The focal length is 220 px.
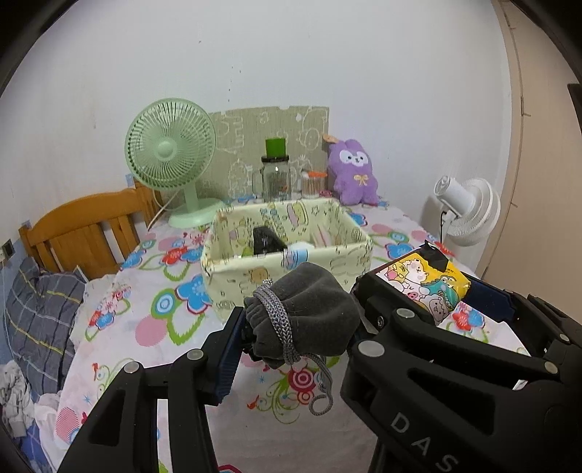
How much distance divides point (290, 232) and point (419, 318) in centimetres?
31.7

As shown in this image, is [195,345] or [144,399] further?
[195,345]

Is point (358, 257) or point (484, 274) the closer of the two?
point (358, 257)

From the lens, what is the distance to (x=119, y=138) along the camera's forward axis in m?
0.481

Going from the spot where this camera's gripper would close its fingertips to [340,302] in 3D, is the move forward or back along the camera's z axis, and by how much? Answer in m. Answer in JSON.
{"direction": "back", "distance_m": 0.029}

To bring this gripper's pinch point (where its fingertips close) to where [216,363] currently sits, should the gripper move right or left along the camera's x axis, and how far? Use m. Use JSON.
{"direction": "left", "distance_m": 0.027}

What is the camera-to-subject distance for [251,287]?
0.784ft

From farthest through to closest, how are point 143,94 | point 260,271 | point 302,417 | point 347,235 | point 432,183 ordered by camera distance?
1. point 432,183
2. point 143,94
3. point 347,235
4. point 260,271
5. point 302,417

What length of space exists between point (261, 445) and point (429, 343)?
0.184 meters

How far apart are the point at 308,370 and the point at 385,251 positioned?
277 millimetres

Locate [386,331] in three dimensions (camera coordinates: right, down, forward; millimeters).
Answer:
(33, 27, 71)

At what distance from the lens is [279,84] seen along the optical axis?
0.514 meters

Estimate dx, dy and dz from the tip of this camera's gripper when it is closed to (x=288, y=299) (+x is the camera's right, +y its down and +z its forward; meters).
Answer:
(-0.002, -0.014, -0.028)

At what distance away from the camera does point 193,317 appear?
0.278 metres

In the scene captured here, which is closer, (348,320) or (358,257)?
(348,320)

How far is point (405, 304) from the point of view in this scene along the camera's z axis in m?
0.079

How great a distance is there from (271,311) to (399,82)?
84.6 centimetres

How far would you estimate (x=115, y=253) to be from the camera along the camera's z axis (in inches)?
26.61

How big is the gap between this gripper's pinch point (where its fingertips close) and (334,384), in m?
0.127

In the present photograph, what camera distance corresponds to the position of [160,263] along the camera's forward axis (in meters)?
0.389

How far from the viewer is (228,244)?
35.1 centimetres

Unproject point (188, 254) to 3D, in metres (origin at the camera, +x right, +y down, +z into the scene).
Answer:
(-0.208, 0.001, 0.411)

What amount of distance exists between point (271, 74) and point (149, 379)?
71.4cm

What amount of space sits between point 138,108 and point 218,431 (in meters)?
0.794

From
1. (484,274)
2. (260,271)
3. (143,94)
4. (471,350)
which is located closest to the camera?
(471,350)

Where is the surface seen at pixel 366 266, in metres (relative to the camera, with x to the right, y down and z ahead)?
(0.087, 0.015, 0.258)

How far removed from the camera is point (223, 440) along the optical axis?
0.146m
